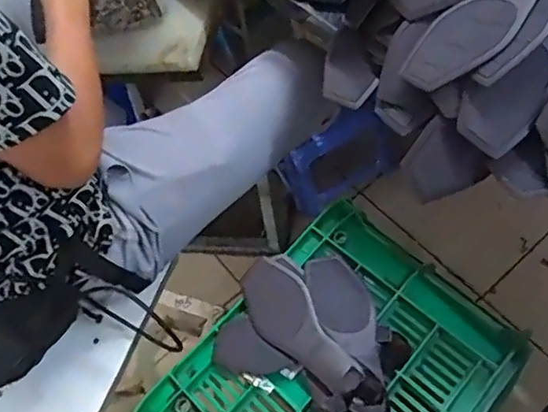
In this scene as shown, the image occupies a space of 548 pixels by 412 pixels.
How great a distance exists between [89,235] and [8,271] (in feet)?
0.301

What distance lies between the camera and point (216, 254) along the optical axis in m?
1.492

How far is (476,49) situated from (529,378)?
0.859m

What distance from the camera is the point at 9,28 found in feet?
1.635

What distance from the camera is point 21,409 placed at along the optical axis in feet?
2.518

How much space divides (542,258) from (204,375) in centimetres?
89.1

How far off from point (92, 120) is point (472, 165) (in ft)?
1.337

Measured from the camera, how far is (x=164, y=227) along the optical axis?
739mm

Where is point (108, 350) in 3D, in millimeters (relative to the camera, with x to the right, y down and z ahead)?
(-213, 186, 767)

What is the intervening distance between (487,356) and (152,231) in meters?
0.431

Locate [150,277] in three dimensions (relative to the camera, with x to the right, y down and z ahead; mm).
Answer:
(-158, 92, 758)

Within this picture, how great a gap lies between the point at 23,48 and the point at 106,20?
0.440 metres

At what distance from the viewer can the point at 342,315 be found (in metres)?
0.709

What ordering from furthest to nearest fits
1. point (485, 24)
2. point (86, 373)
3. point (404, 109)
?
point (86, 373) > point (404, 109) > point (485, 24)

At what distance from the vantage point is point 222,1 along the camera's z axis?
3.470 ft

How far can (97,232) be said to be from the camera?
2.300ft

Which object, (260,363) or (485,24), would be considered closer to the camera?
(485,24)

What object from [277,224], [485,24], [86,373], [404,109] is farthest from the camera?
[277,224]

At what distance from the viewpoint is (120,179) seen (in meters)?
0.718

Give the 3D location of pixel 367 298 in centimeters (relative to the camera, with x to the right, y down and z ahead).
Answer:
(11.9, 11.7, 73.3)

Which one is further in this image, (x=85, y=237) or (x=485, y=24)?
(x=85, y=237)

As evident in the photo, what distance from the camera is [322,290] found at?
0.730m
